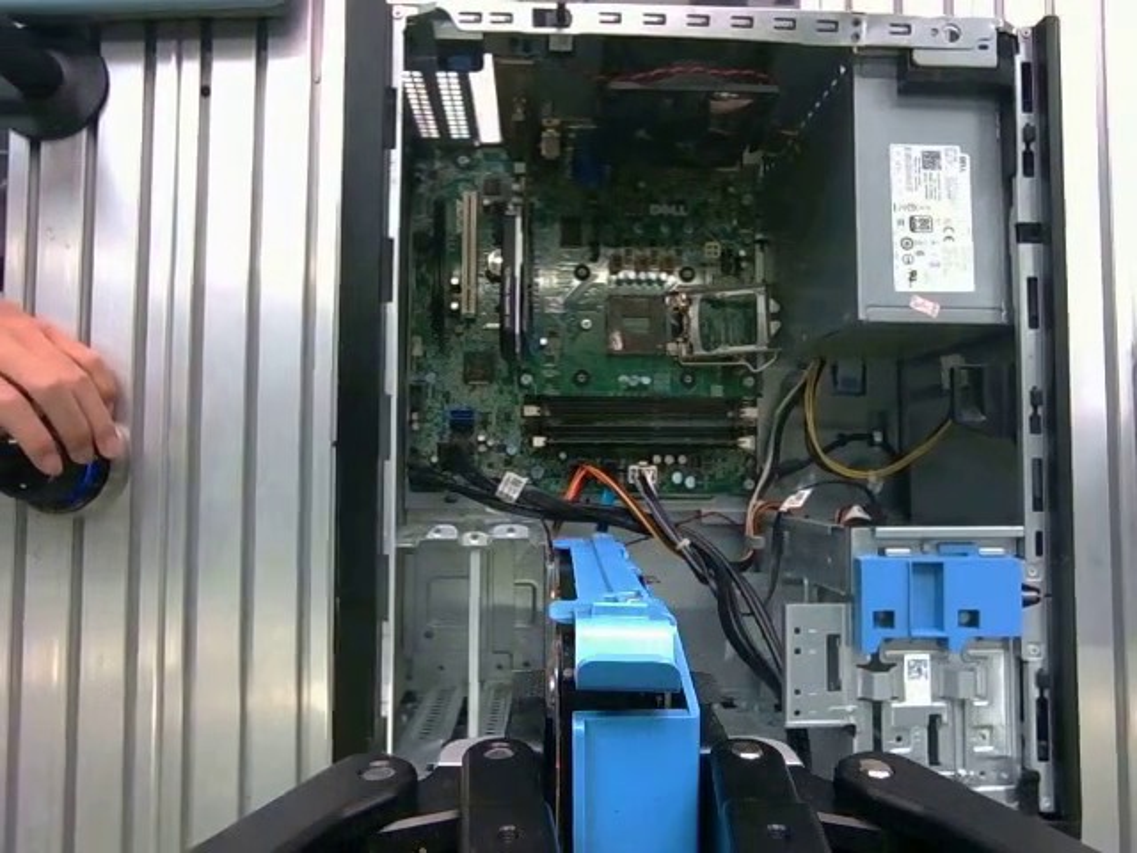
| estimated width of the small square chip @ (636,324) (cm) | 4.4 |
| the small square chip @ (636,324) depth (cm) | 49.5 |
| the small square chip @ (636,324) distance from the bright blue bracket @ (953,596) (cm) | 25.9 |
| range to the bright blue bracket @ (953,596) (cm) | 34.0 |
